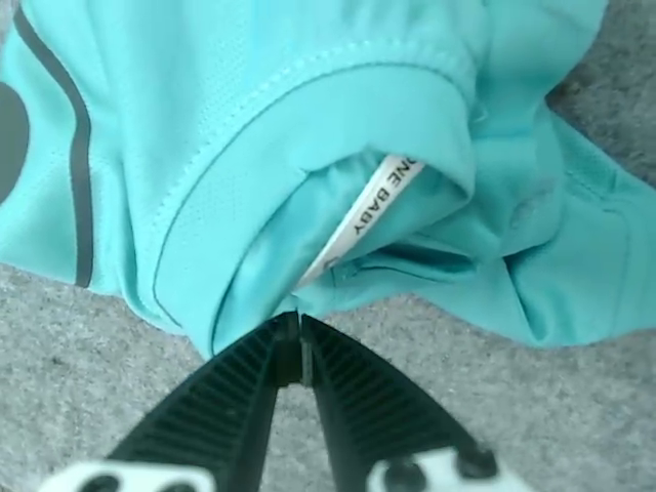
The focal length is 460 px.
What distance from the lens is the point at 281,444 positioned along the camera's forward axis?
0.616ft

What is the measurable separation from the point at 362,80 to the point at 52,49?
82 mm

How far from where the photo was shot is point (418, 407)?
0.300 ft

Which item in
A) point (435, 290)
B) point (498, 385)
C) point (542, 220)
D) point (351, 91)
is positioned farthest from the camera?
point (498, 385)

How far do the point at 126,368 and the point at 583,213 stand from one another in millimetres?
173

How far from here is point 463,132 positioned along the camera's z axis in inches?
4.02

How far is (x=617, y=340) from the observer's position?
0.161 meters

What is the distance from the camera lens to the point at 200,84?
0.348 ft

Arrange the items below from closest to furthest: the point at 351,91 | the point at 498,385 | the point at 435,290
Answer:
the point at 351,91, the point at 435,290, the point at 498,385

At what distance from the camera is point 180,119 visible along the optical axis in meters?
0.108

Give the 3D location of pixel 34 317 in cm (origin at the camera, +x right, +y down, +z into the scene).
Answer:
(-11.5, 2.8, 18.4)

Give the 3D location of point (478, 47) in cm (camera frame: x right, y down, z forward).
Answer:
(3.4, -4.4, 10.2)

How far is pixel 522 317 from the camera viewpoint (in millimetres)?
146

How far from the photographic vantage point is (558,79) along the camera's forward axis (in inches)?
4.75

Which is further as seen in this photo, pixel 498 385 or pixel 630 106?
pixel 498 385

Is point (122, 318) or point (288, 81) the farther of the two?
point (122, 318)

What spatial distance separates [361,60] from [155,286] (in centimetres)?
7.8

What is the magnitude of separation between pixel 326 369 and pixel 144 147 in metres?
0.068

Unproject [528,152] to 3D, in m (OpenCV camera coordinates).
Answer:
(0.050, -0.023, 0.114)

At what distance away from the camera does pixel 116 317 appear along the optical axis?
18.0 centimetres

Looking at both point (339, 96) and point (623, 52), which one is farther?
point (623, 52)

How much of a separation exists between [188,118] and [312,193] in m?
0.034
